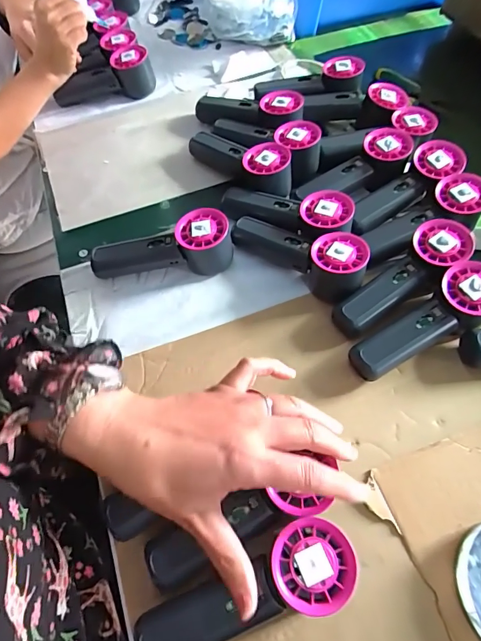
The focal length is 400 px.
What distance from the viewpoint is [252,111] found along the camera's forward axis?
0.555 m

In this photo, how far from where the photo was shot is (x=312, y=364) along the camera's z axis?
40.5cm

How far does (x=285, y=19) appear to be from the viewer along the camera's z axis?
0.657 m

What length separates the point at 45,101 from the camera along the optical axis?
60.3 cm

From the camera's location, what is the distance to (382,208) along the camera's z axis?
0.469 m

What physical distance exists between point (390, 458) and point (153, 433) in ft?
0.714

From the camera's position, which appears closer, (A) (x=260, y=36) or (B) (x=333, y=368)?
(B) (x=333, y=368)

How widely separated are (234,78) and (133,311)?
0.463 metres

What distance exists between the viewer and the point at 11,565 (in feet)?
0.661

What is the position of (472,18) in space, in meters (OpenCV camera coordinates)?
(0.379, -0.493, 0.658)

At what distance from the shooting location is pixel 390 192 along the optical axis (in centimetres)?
47.3

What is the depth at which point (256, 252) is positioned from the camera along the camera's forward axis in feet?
1.554

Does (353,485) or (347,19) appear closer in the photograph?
(353,485)

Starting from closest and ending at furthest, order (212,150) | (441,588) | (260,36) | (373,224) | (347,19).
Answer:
(441,588) < (373,224) < (212,150) < (260,36) < (347,19)

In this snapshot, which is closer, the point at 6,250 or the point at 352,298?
the point at 352,298

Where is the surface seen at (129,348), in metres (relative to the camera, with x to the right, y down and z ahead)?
(-0.116, 0.029, 0.421)

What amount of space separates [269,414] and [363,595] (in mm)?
163

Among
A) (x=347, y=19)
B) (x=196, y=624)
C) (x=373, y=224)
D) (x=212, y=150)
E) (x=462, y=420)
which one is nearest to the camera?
(x=196, y=624)

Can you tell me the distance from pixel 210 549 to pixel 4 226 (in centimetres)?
70.8

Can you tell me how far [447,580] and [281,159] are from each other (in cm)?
43.9

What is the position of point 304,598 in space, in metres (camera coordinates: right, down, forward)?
(0.043, 0.187, 0.270)

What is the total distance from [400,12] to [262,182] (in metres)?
0.581

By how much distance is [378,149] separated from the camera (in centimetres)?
48.6
